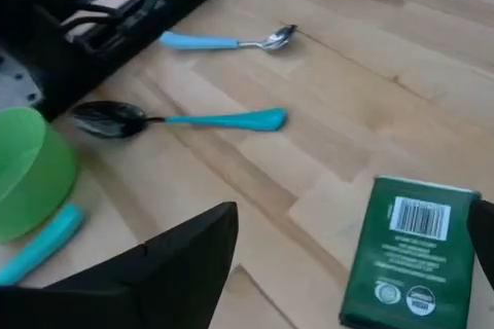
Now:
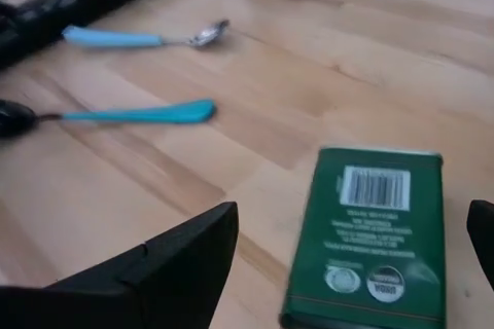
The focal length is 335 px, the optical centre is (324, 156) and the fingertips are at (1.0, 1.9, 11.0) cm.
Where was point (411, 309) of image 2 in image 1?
[438, 323]
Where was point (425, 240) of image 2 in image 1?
[456, 268]
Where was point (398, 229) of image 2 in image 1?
[435, 257]
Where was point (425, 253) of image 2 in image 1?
[455, 279]
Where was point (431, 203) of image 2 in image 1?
[464, 236]
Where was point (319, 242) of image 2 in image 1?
[371, 260]
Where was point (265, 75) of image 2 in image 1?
[328, 84]
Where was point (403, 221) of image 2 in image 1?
[440, 250]
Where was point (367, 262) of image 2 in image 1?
[407, 281]
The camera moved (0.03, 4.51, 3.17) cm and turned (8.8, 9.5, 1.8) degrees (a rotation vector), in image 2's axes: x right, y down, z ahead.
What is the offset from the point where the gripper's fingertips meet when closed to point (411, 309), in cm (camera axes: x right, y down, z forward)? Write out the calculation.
Match in image 1: (438, 323)
Lens distortion: small
With the camera's turn undone = (438, 323) rotated by (-8.8, -9.5, -1.8) degrees = (392, 380)
Shift in y = 380 − 309 = 71 px
Pixels from centre = 380 − 156 = 224 px
Depth = (focal length × move down − pixels from centre × move ahead) / shift = (335 × 4.51 − 224 × 3.17) / 71 = (1510.85 − 710.08) / 71 = 800.77 / 71 = 11.3 cm
Right of the camera = (x − centre x) × depth / focal length = (411 − 324) × 11.3 / 335 = 2.9 cm
Down from the camera = (y − centre y) × depth / focal length = (309 − 156) × 11.3 / 335 = 5.2 cm
From the fingertips = (right, down, depth) − fingertips = (2.9, 5.2, 11.3) − (1.0, 1.9, 11.0) = (1.9, 3.3, 0.3) cm
Between the fingers? no
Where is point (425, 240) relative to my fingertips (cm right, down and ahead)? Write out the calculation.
Match in image 1: (456, 268)
Lens distortion: small
With the camera's turn undone = (456, 268) rotated by (-8.8, -9.5, -1.8) degrees = (406, 318)
Shift in y = 318 − 240 = 78 px
Pixels from centre = 318 − 156 = 162 px
Depth = (focal length × move down − pixels from centre × move ahead) / shift = (335 × 4.51 − 162 × 3.17) / 78 = (1510.85 − 513.54) / 78 = 997.31 / 78 = 12.8 cm
Right of the camera = (x − centre x) × depth / focal length = (425 − 324) × 12.8 / 335 = 3.9 cm
Down from the camera = (y − centre y) × depth / focal length = (240 − 156) × 12.8 / 335 = 3.2 cm
From the fingertips = (right, down, depth) − fingertips = (3.9, 3.2, 12.8) − (1.0, 1.9, 11.0) = (2.9, 1.3, 1.8) cm
Between the fingers? no
